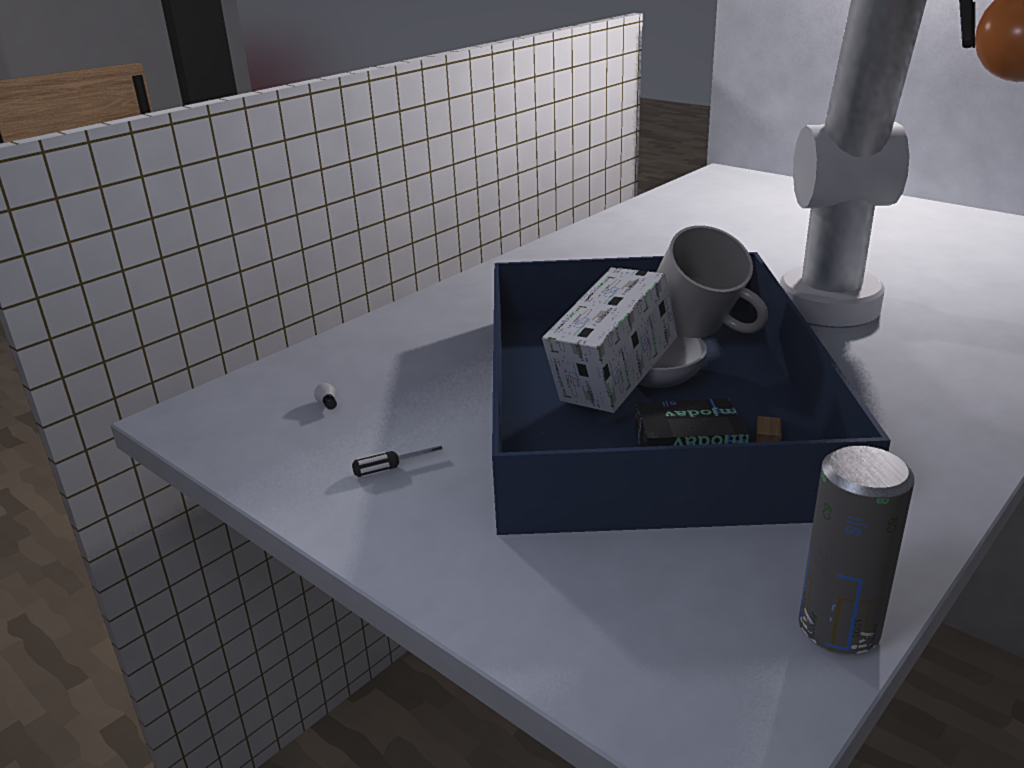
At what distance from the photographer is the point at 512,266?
1.027 metres

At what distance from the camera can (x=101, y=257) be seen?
1.013 meters

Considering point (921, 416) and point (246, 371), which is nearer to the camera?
point (921, 416)

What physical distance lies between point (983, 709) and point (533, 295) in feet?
3.592

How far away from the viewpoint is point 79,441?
1.059 m

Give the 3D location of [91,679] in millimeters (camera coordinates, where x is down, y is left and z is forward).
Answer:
(536, 763, 1634)

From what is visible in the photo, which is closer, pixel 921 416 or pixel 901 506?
pixel 901 506

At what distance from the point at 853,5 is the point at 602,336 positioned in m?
0.410

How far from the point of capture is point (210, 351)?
45.52 inches

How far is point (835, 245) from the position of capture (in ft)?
3.256

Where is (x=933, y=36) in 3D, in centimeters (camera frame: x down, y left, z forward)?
(-50.3, -61.1, 130.4)

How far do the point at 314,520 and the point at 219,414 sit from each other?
22.1 cm

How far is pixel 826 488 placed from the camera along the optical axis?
21.52 inches

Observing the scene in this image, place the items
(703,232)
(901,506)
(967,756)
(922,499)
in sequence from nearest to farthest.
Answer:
(901,506) < (922,499) < (703,232) < (967,756)

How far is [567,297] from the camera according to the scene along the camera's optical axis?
104.6cm

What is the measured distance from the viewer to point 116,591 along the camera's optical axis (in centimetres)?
115.7

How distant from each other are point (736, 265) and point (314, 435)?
0.452 meters
